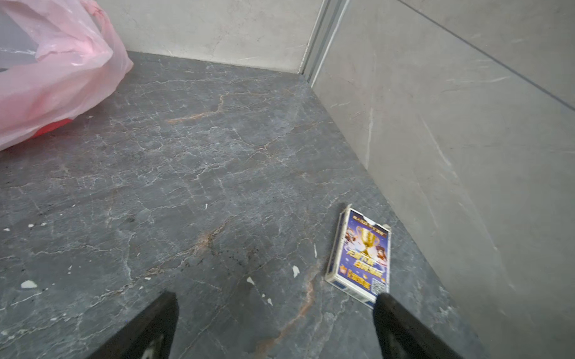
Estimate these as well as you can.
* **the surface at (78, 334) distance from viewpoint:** 136 mm
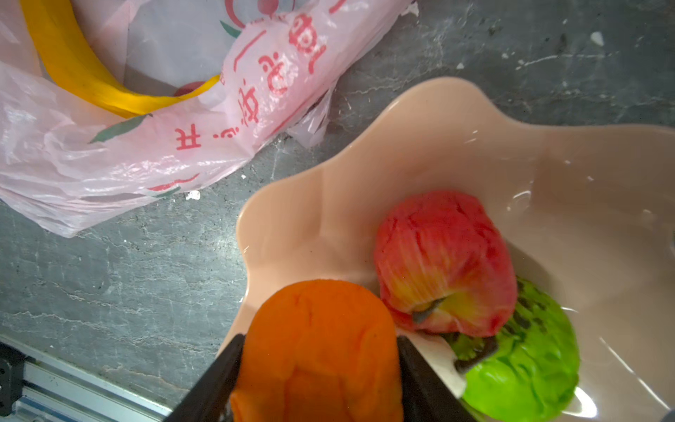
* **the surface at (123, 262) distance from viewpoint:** 210 mm
